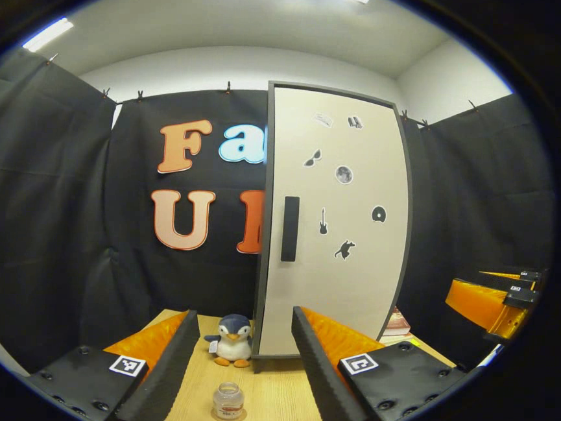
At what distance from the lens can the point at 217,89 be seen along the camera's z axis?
977 mm

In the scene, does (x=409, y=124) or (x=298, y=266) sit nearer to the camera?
(x=298, y=266)

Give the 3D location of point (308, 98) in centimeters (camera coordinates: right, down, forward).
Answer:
(8.3, -32.2, 45.8)

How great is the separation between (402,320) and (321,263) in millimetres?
706

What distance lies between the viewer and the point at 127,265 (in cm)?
81.3

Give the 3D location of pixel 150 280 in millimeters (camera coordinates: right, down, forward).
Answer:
(-661, 412, 870)

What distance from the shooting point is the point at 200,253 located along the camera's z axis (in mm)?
900

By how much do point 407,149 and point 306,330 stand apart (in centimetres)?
57.5

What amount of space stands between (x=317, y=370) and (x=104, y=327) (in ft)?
3.757

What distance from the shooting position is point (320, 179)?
453 mm

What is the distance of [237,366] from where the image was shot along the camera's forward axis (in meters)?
0.497

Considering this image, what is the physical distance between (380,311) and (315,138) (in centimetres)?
54.6

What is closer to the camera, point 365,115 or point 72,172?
point 365,115

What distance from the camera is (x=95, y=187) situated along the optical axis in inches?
27.88

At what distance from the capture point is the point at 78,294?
0.510m

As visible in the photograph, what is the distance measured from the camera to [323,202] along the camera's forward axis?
452mm

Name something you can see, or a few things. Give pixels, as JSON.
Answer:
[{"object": "glass bottle", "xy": [227, 401]}]

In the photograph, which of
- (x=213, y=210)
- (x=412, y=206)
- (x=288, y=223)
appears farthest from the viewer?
(x=213, y=210)
